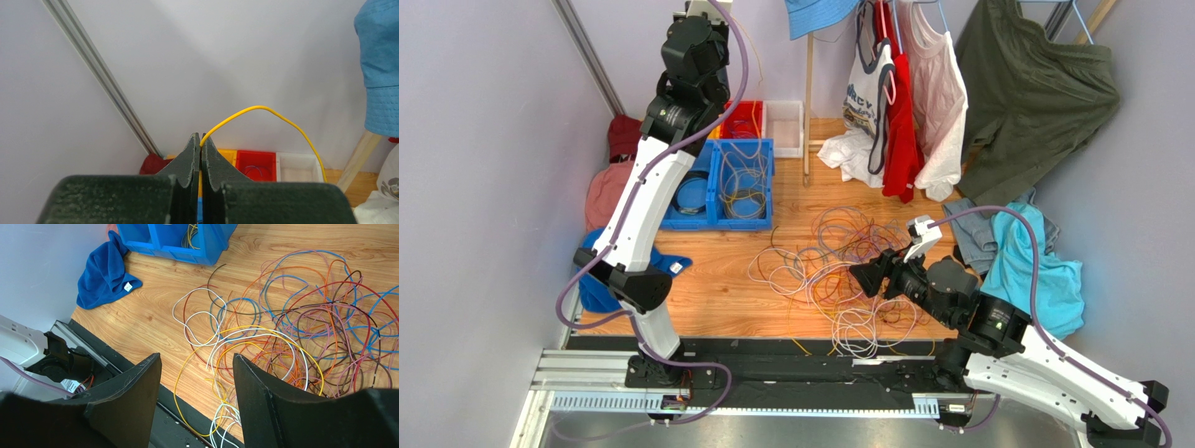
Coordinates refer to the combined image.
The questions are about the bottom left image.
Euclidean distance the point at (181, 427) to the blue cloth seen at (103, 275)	0.51 m
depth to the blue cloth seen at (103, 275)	0.62 m
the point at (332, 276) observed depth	0.34 m
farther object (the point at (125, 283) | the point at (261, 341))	The point at (125, 283)
